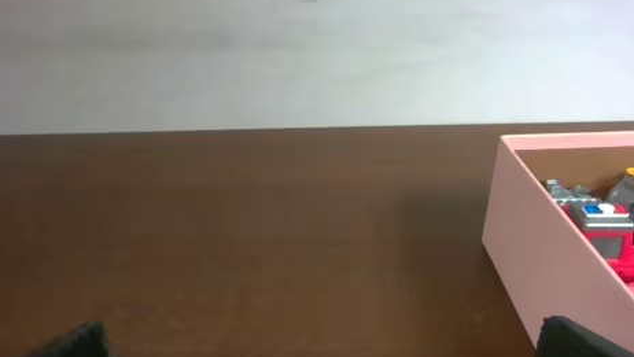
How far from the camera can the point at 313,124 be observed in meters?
0.63

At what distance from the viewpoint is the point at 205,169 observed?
53.0 centimetres

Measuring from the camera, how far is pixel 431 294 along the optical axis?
1.096ft

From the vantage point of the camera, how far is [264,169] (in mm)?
522

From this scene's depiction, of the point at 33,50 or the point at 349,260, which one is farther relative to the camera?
the point at 33,50

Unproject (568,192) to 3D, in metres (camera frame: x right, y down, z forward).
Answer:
(0.192, 0.011, 0.331)

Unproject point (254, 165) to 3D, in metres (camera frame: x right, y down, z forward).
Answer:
(-0.074, -0.015, 0.534)

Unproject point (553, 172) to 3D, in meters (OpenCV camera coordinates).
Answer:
(0.189, -0.005, 0.348)

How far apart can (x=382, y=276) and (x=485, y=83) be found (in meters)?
0.36

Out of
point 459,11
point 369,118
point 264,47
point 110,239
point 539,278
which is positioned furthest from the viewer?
point 369,118

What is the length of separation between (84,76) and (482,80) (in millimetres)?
538

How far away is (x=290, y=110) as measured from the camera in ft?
2.05

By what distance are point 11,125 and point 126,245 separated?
395 mm

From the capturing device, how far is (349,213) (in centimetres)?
43.5

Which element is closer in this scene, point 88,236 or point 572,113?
point 88,236

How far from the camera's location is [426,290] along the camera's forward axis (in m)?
0.34

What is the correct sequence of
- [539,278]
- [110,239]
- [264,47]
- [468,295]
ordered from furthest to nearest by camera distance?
1. [264,47]
2. [110,239]
3. [468,295]
4. [539,278]

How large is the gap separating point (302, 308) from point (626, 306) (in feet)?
0.68

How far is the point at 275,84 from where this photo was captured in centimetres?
60.7

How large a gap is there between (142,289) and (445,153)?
1.200 feet

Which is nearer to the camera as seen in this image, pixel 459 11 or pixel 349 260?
pixel 349 260

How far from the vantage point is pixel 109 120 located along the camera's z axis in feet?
2.12

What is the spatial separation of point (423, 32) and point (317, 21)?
0.13 metres
